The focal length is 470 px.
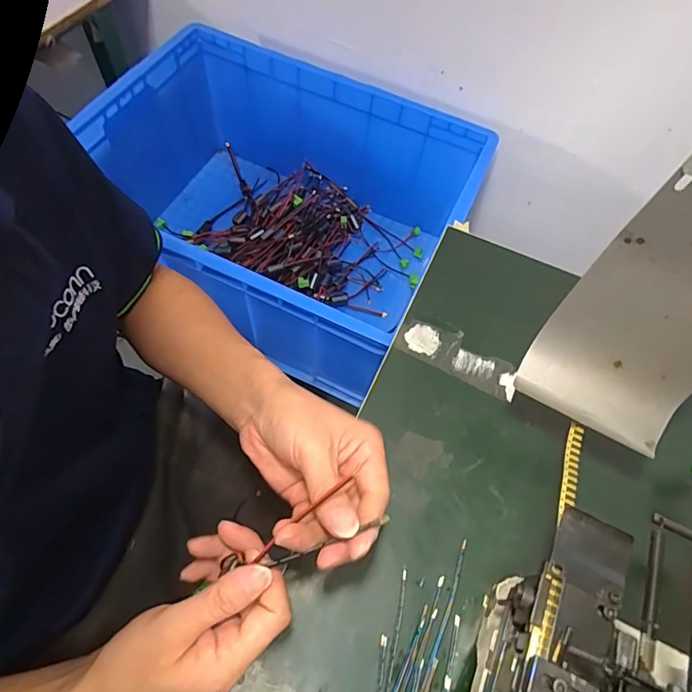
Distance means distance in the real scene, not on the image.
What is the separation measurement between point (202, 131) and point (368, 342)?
1.979 ft

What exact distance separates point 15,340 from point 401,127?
65.2cm

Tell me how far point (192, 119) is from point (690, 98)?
0.755 metres

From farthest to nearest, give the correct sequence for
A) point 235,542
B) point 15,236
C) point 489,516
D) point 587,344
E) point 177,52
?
point 177,52, point 489,516, point 587,344, point 235,542, point 15,236

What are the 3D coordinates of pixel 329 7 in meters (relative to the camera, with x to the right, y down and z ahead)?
(-0.023, -0.493, 0.683)

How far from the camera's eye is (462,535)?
15.54 inches

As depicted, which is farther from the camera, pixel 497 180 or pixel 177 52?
pixel 497 180

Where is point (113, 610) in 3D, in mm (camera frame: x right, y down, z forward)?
(-231, 264, 466)

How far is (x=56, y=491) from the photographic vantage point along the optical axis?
0.346 metres

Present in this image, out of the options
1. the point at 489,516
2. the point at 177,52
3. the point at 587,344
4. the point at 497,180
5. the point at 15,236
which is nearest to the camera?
the point at 15,236

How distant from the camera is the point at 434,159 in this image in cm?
76.3

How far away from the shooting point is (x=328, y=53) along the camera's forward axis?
0.753 m

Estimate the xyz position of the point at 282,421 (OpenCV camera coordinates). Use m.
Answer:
(-0.044, 0.053, 0.328)

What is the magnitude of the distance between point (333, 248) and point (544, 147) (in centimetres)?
37.3

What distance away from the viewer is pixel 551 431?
44.1cm

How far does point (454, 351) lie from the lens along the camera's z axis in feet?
1.576

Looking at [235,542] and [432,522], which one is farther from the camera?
[432,522]

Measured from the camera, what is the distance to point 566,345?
1.220 feet

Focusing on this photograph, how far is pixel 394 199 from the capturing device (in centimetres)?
85.9

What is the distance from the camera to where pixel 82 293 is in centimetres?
33.5

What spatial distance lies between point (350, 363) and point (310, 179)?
469 mm

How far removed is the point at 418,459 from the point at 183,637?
0.228 meters

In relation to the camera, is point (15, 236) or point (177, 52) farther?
point (177, 52)
